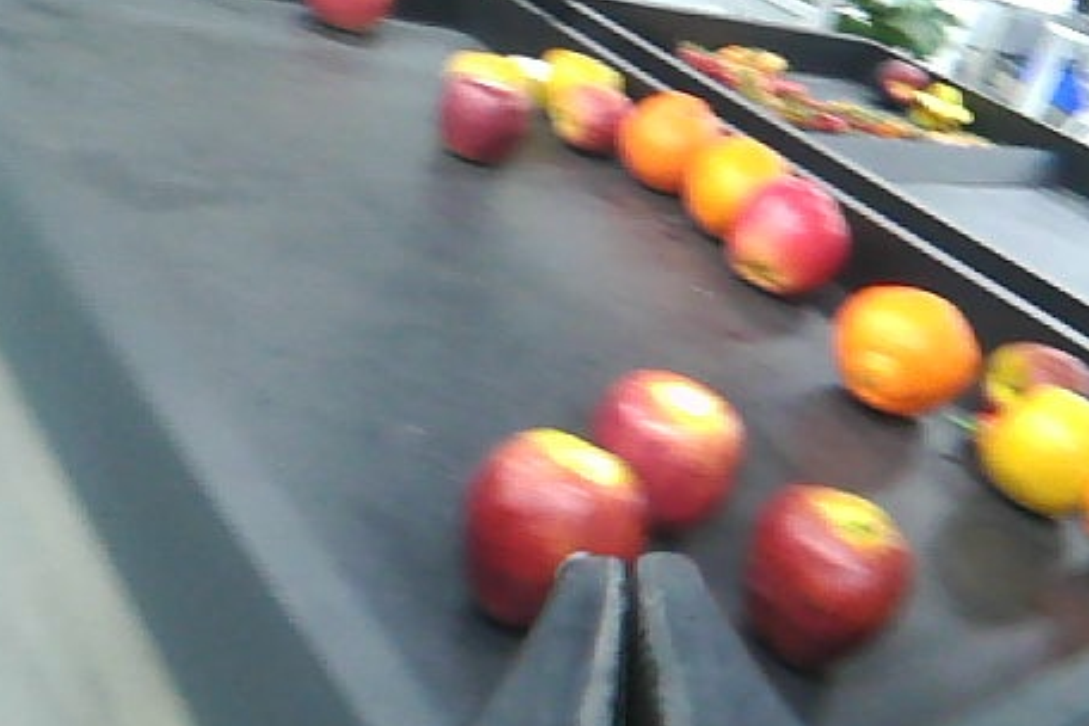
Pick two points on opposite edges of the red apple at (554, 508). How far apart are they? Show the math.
Real span ≈ 7.8 cm
Endpoints: (469, 561), (626, 465)
Apparent span = √((626 - 469)² + (561 - 465)²) = 184 px
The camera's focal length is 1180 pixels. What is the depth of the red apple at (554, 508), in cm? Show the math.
Depth = focal length · real span / apparent span = 1180 · 7.8 / 184 = 50.0 cm
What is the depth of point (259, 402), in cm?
61.5
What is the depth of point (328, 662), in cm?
36.8
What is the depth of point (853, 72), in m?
2.05
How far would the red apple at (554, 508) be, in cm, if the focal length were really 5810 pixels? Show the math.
Depth = focal length · real span / apparent span = 5810 · 7.8 / 184 = 246.3 cm
